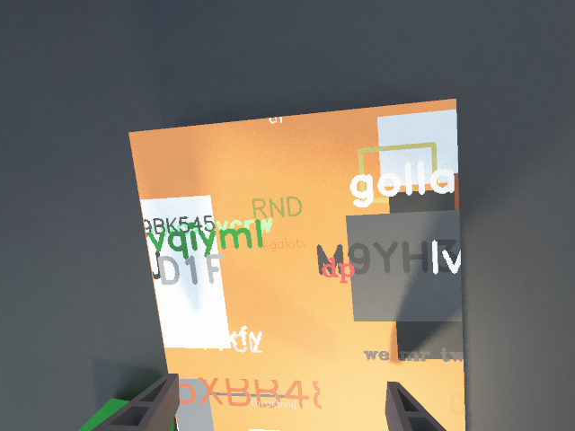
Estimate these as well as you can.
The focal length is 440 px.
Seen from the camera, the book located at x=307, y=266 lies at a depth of 6.9 inches.
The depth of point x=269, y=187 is 6.8 inches.
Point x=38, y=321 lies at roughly 10.0 inches from the camera.
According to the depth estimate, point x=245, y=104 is 7.9 inches from the camera.
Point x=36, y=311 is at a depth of 10.0 inches.
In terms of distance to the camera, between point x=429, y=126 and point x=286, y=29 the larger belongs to point x=286, y=29.
